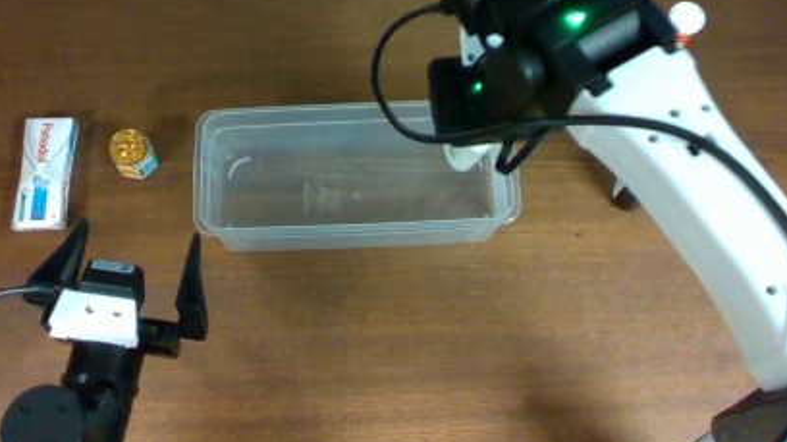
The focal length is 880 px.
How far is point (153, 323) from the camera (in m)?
0.741
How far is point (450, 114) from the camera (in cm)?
65.4
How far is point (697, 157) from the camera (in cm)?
45.3
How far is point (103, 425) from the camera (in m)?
0.639
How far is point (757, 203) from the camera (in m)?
0.443
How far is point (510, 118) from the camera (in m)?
0.616
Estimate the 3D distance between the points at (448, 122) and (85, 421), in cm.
32.8
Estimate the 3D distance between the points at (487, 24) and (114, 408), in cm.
40.5
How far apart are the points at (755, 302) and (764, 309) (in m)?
0.006
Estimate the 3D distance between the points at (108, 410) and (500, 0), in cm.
42.5
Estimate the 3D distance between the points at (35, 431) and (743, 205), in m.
0.468
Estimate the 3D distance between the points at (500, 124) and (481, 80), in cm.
4.3
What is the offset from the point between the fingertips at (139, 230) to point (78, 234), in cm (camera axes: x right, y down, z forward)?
-4.8, 0.2, -1.5
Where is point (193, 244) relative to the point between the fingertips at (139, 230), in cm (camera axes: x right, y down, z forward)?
4.9, 1.0, -1.4
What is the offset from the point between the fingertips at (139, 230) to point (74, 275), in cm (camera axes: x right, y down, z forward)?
-5.5, 3.8, -0.4
